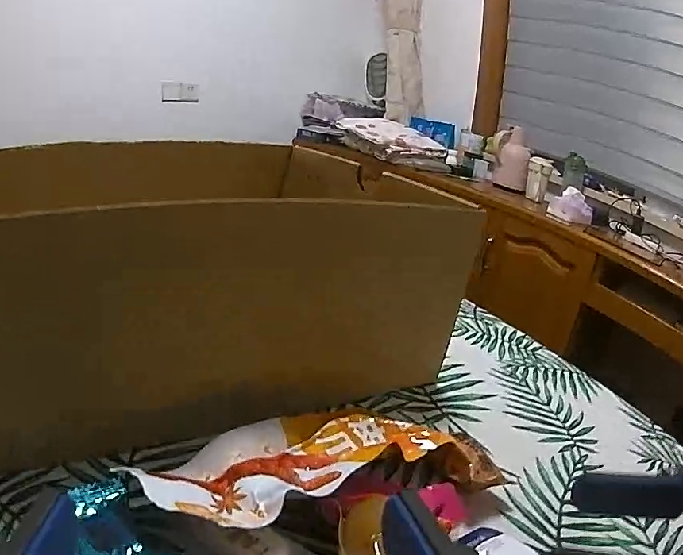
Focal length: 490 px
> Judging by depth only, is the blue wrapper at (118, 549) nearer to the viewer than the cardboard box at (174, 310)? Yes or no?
Yes
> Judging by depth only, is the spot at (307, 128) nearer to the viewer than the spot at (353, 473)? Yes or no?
No
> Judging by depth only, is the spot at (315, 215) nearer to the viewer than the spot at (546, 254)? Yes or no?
Yes
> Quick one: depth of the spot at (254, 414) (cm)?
24.7
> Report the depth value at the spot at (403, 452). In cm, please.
22.0
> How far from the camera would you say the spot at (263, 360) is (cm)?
23.4
